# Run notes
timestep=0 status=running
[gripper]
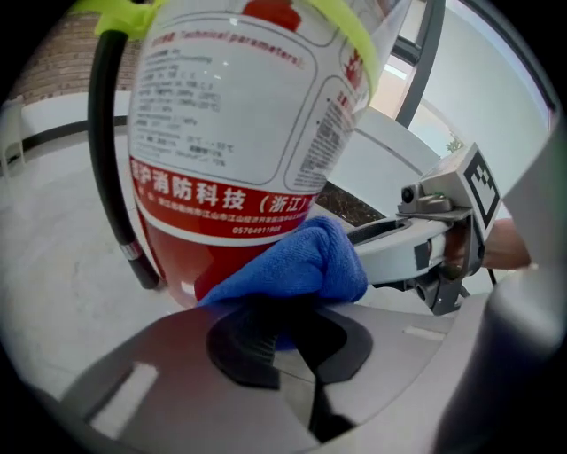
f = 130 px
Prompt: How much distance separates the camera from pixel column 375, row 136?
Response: About 327 millimeters

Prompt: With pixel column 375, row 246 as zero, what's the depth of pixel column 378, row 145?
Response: About 237 millimeters

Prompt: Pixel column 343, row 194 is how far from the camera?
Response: About 440 millimeters

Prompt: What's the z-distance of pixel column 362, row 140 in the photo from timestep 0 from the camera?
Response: About 348 millimeters

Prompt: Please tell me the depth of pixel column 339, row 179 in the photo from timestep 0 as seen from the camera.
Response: About 427 millimeters

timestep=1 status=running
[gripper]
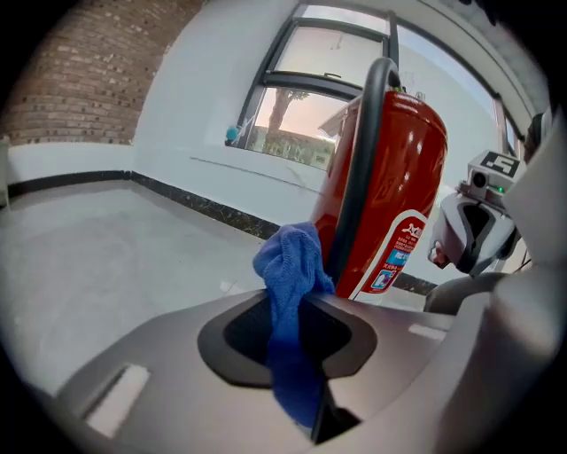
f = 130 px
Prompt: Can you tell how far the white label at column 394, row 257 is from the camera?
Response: About 93 millimeters

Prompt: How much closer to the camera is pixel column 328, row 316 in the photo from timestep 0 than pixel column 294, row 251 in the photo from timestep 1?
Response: 47 millimeters

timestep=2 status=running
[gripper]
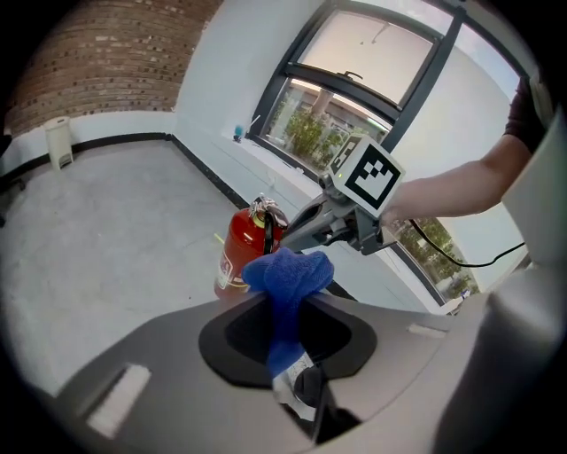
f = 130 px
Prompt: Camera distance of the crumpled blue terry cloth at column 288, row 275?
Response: About 90 millimeters

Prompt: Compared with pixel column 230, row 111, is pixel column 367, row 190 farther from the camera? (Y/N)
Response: N

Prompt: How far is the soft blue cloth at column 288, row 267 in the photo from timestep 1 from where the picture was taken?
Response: About 91 millimeters

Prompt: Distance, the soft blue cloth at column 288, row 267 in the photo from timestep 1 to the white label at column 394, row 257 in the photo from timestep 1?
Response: About 92 millimeters

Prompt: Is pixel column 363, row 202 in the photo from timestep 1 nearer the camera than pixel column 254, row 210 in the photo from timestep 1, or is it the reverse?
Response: Pixel column 363, row 202 in the photo from timestep 1

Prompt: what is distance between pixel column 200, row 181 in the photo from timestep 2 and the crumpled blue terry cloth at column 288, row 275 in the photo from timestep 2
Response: About 1151 millimeters

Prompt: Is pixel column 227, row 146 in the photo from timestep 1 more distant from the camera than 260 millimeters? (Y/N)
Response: Y

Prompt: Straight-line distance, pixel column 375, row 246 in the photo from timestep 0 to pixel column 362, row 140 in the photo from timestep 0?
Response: About 421 millimeters

